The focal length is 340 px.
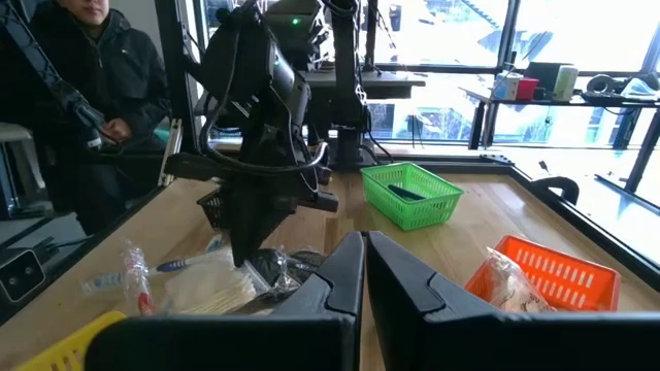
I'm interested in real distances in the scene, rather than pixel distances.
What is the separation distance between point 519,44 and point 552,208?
327.7cm

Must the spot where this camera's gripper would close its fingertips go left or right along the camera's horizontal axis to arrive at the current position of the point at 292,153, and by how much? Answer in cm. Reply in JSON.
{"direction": "left", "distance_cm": 5.3}

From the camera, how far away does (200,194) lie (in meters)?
0.62

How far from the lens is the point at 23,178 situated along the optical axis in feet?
6.64

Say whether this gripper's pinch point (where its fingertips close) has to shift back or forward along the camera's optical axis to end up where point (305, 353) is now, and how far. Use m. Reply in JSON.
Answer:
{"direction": "back", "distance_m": 0.075}

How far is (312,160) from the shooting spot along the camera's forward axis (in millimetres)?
311

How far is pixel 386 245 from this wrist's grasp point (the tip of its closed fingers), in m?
0.02

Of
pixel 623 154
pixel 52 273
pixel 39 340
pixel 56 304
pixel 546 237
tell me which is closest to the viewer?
pixel 39 340

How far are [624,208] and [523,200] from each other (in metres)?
2.63

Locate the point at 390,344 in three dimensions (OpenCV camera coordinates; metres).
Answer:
(0.012, 0.037, 0.077)

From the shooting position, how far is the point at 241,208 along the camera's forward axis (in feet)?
1.07

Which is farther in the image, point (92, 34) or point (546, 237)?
point (92, 34)

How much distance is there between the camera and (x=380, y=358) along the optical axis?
303 millimetres

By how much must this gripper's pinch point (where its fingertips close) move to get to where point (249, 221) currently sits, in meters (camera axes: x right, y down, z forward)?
(-0.098, 0.018, 0.223)

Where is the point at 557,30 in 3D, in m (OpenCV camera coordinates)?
(2.098, -1.470, 3.136)

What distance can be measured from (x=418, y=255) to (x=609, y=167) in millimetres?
3931

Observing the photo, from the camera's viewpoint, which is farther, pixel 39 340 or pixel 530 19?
pixel 530 19

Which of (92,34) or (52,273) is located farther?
(92,34)

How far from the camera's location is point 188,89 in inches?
26.91

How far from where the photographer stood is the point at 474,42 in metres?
3.25

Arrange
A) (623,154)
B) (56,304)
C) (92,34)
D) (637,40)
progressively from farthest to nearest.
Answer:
(623,154)
(637,40)
(92,34)
(56,304)

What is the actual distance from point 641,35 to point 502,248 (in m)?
4.07

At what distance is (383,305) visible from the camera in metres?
0.08

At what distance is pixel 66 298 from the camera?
1.185 feet

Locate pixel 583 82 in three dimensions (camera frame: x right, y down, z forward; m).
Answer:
(1.783, -0.738, 2.387)

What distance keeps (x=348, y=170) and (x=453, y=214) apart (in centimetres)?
25.8

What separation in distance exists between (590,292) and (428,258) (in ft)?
0.58
